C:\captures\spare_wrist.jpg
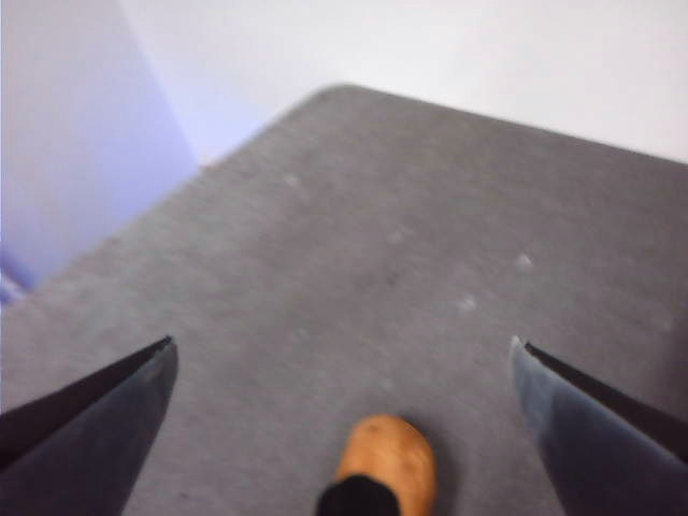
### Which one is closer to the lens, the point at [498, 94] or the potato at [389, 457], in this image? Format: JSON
{"result": "potato at [389, 457]"}

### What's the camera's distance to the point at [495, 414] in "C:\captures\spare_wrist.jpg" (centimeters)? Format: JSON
{"result_cm": 35.9}

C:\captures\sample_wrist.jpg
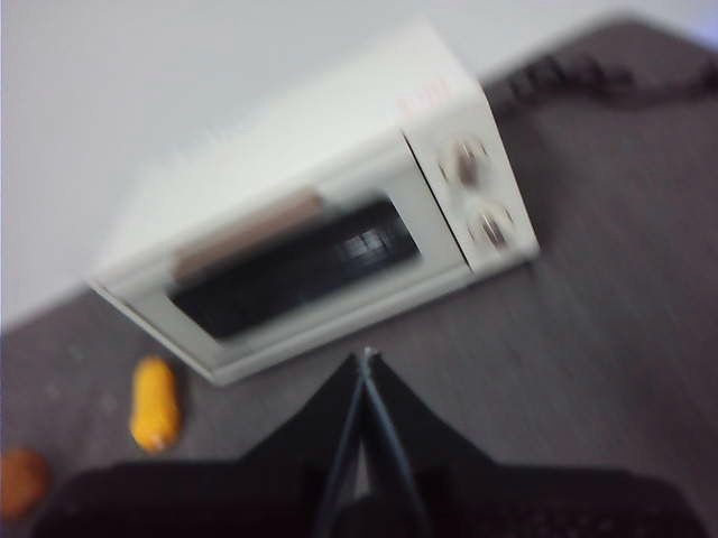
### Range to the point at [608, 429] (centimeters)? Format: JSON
{"result_cm": 35.8}

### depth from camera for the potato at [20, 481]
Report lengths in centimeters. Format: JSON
{"result_cm": 54.6}

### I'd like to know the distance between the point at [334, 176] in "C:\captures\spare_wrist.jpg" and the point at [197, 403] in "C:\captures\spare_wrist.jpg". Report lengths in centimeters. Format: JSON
{"result_cm": 31.5}

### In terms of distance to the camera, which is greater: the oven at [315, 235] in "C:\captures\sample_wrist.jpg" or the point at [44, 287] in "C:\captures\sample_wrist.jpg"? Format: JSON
{"result": "point at [44, 287] in \"C:\\captures\\sample_wrist.jpg\""}

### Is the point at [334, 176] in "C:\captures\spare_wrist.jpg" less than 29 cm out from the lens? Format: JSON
{"result": false}

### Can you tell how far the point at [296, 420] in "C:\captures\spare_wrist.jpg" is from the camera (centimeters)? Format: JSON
{"result_cm": 38.6}

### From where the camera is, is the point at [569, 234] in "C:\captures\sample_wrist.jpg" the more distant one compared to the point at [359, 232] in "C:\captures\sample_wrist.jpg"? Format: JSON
{"result": true}

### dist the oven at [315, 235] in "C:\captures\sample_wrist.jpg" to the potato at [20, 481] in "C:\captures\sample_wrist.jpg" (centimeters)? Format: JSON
{"result_cm": 43.7}

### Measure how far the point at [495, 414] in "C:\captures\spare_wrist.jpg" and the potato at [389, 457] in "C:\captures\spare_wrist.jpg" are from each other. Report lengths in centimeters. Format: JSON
{"result_cm": 10.3}

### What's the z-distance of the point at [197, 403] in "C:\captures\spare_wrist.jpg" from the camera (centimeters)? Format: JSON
{"result_cm": 41.3}

